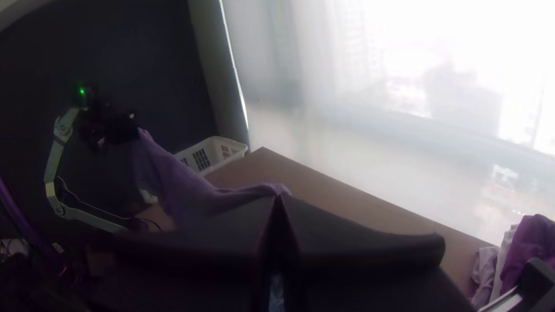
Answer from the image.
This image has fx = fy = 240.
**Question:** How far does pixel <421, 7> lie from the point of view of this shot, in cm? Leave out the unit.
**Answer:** 46.1

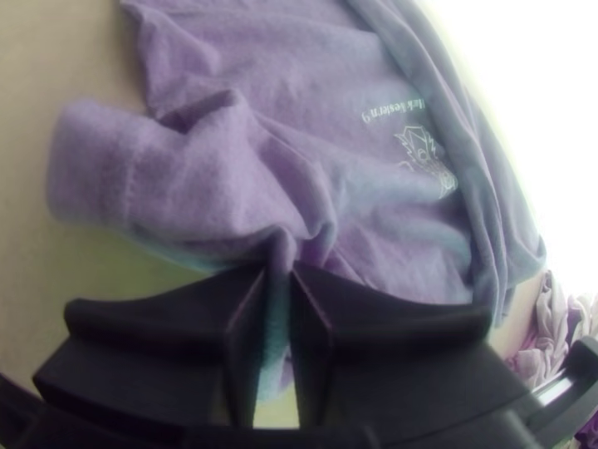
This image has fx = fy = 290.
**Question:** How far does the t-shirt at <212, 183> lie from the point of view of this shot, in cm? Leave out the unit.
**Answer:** 9.9

